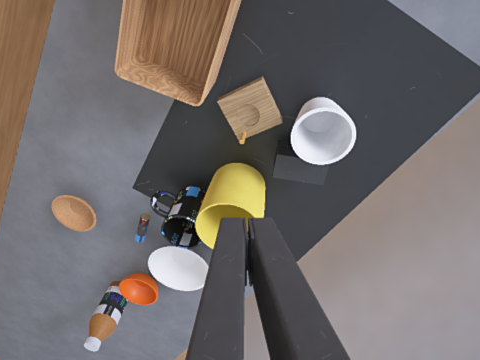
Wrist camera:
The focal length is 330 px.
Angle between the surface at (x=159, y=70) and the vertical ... 1 deg
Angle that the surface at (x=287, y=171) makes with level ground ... 0 deg
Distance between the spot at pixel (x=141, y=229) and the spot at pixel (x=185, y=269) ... 5 inches
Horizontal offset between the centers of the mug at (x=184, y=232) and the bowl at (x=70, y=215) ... 9 inches
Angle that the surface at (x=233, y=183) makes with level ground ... 89 deg
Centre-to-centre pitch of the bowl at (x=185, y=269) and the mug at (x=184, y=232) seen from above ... 6 inches
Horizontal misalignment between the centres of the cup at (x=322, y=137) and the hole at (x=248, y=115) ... 4 inches
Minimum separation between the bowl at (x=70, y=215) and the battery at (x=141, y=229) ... 3 inches
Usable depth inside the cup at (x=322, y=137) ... 3 inches
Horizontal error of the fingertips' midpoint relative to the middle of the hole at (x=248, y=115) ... 4 inches
